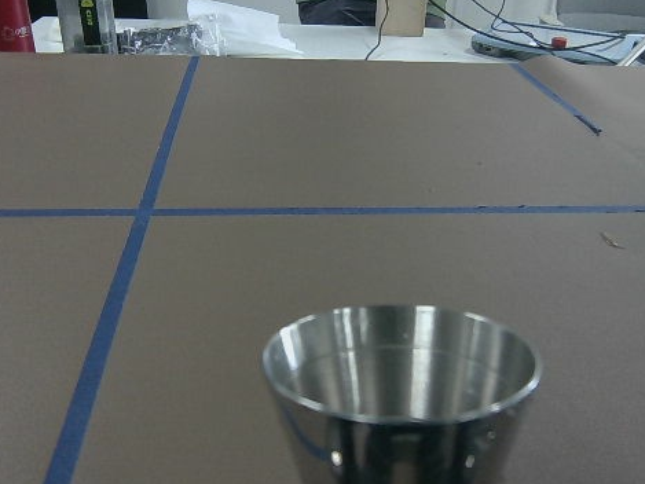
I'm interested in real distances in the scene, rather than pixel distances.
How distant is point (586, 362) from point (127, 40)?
0.889 metres

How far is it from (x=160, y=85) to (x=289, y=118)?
0.532 ft

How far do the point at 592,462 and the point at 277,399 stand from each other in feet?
0.506

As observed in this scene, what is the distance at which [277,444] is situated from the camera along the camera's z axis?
27.1 centimetres

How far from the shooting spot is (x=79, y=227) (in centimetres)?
41.9

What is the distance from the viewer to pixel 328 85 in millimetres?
698

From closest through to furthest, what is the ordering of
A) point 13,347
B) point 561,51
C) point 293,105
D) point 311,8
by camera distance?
point 13,347
point 293,105
point 561,51
point 311,8

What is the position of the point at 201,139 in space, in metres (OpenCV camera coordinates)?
(-0.104, -0.088, 0.552)

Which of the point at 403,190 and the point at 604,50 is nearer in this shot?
the point at 403,190

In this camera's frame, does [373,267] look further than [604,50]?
No

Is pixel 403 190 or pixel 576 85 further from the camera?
pixel 576 85

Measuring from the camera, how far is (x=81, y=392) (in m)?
0.293

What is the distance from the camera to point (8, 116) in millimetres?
581

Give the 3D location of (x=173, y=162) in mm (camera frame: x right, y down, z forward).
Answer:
(-118, -63, 511)

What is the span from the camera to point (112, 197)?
456 millimetres

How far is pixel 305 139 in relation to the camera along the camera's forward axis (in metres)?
0.561

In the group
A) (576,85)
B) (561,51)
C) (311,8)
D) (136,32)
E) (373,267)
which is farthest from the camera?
(311,8)

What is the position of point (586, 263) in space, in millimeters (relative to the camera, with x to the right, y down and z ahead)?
(168, 14, 402)

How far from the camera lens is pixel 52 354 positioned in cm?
31.4

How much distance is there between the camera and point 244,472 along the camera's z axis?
258 millimetres

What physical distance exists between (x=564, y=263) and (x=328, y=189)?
17.7 centimetres

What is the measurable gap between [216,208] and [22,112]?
265 mm

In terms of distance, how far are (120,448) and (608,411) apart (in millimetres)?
216
